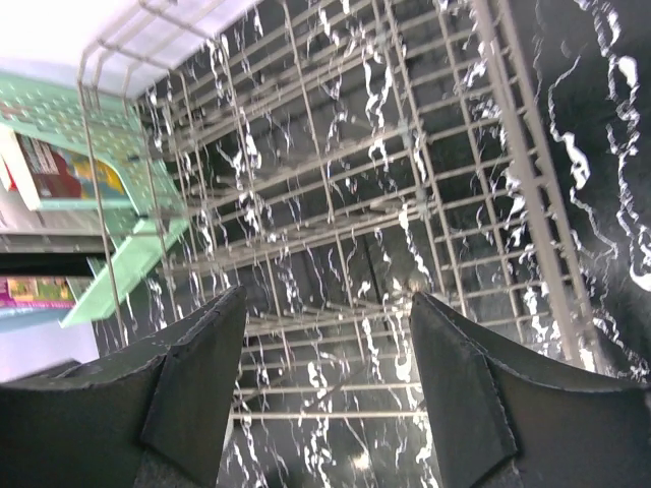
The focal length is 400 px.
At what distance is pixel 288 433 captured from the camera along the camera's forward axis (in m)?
0.58

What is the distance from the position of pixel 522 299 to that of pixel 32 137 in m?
0.64

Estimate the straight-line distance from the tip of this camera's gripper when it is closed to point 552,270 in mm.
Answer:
325

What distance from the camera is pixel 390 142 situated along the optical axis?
46.3 cm

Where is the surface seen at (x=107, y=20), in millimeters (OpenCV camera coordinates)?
(-290, -297, 514)

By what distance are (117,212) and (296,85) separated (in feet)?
1.12

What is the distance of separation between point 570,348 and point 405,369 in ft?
0.58

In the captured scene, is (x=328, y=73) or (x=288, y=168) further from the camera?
(x=288, y=168)

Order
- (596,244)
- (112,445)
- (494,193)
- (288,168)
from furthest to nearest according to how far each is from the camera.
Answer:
(288,168)
(494,193)
(596,244)
(112,445)

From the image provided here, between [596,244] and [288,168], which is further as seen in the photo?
[288,168]

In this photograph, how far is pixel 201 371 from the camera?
10.0cm

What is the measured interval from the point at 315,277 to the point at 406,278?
12.6 cm

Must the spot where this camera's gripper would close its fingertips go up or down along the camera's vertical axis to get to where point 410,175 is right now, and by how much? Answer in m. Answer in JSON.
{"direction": "up", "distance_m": 0.103}

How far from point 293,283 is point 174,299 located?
0.842 feet

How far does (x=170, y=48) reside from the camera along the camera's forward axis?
1.965 feet

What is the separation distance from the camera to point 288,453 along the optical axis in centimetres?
58.1

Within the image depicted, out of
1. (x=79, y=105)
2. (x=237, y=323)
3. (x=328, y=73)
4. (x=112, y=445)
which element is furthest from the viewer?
(x=79, y=105)

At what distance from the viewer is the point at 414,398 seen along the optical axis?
18.63 inches

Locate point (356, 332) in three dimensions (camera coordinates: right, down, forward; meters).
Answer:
(0.034, 0.107, 0.506)

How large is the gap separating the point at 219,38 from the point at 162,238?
0.32 meters

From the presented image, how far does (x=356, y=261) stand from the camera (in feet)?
1.63

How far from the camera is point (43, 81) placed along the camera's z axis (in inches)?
22.82

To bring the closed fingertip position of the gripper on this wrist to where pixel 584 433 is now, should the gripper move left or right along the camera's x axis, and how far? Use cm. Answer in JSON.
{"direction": "right", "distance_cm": 3.5}

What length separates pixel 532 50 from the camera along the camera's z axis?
0.38 m

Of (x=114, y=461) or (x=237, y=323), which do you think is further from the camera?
(x=237, y=323)

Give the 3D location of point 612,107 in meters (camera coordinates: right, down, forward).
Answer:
(0.254, -0.127, 0.353)

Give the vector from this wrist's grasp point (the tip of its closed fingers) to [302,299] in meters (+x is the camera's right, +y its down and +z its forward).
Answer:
(-0.035, 0.050, 0.395)
